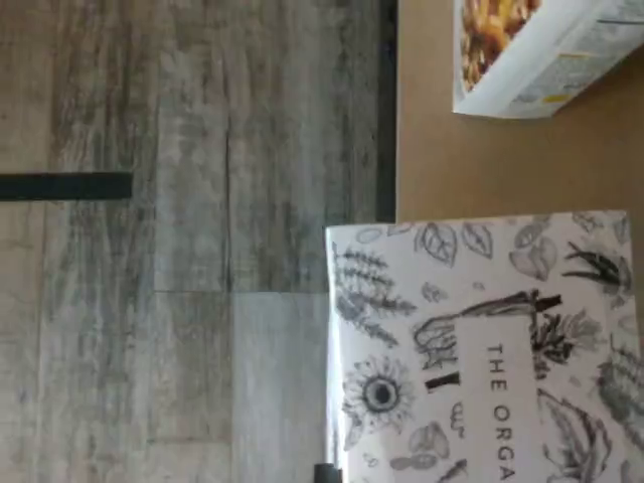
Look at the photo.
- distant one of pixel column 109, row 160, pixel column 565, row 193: pixel column 109, row 160
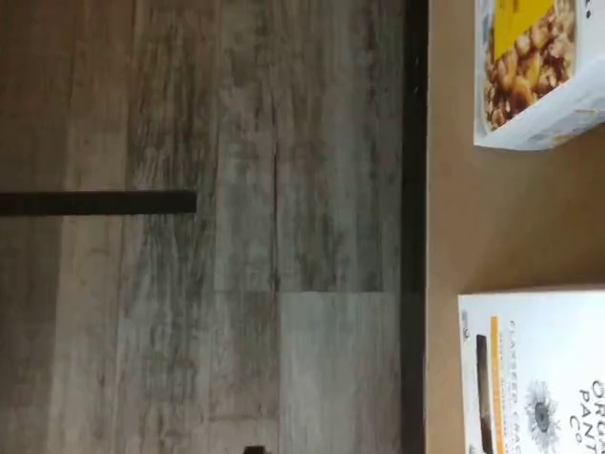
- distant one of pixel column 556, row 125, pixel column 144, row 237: pixel column 144, row 237
